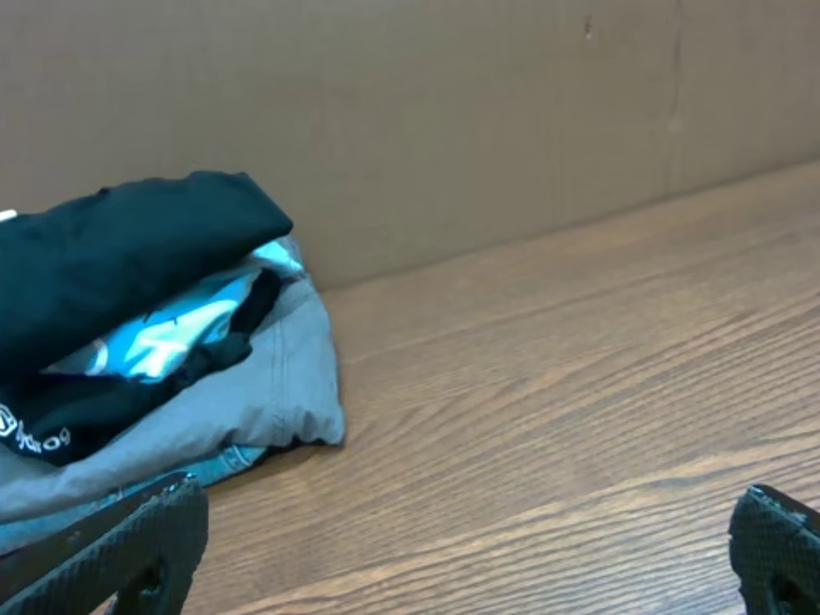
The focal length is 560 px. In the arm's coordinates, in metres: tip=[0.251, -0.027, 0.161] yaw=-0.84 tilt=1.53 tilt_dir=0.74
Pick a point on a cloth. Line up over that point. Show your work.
Cloth: at (48, 275)
Where the gripper would land: below the picture
Offset right in the picture ~ -0.261 m
Offset up in the picture ~ 0.229 m
Picture right, in the arm's axes = (cos(yaw), sin(yaw)) = (cos(-0.84), sin(-0.84)) = (0.667, -0.745)
Picture up, in the arm's axes = (-sin(yaw), cos(yaw)) = (0.745, 0.667)
Move = offset right * picture right + offset up * picture up = -0.261 * (0.667, -0.745) + 0.229 * (0.745, 0.667) = (-0.003, 0.347) m
New position = tip + move = (0.251, -0.027) + (-0.003, 0.347) = (0.248, 0.320) m
Length of the move = sqrt((-0.003)**2 + 0.347**2) = 0.347 m
Already lined up (within 0.02 m)? 0.347 >= 0.02, so no
